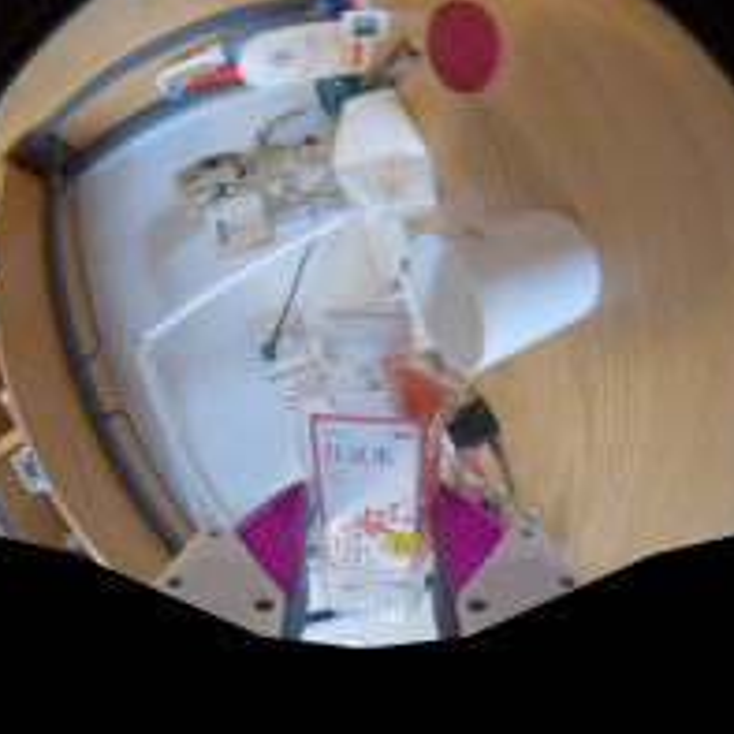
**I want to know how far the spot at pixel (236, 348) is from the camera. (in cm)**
47.2 centimetres

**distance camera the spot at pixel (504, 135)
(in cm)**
15.7 centimetres

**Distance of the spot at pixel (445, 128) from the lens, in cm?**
20.9 centimetres

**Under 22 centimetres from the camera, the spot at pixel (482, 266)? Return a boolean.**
true

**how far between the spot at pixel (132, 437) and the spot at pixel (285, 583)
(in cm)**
48.1 centimetres

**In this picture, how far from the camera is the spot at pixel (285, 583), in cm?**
7.6 centimetres

